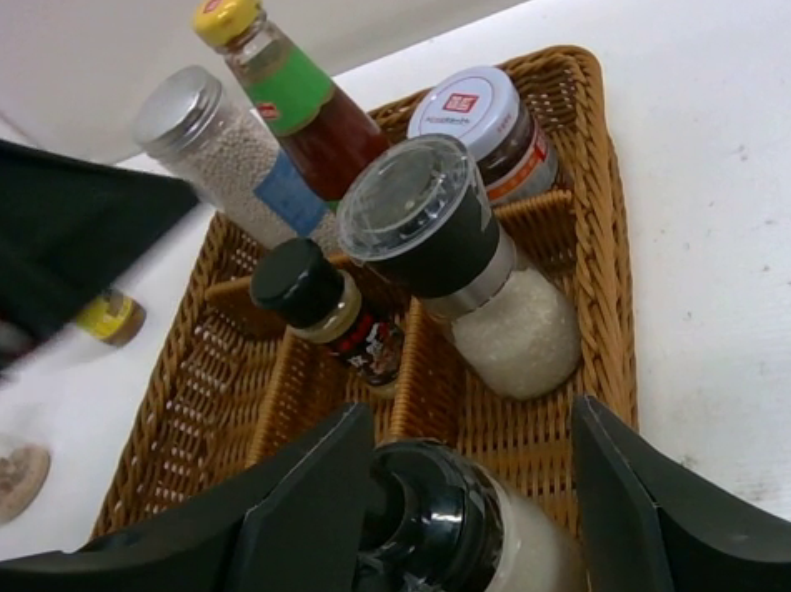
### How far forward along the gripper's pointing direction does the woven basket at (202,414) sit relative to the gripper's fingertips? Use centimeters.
14.6

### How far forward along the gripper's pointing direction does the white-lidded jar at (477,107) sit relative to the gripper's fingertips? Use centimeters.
21.3

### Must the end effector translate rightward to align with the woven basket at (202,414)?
No.

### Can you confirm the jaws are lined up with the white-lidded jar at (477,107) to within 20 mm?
No.

